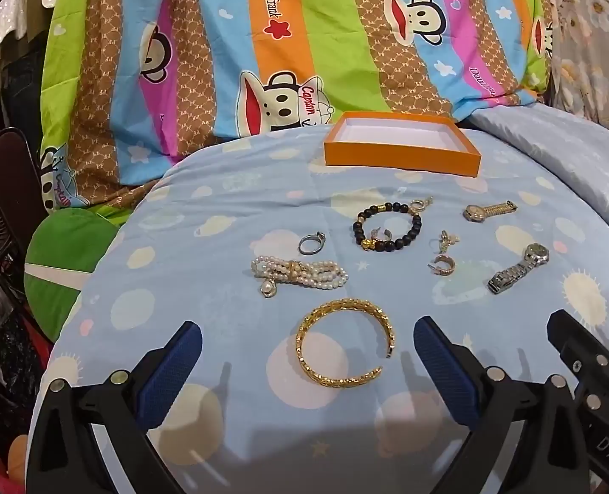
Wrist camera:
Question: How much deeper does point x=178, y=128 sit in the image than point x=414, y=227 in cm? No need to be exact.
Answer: 33 cm

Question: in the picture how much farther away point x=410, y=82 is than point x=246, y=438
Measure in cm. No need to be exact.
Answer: 39 cm

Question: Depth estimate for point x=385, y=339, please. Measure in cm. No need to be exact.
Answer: 15 cm

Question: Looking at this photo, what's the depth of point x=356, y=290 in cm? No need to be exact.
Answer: 18 cm

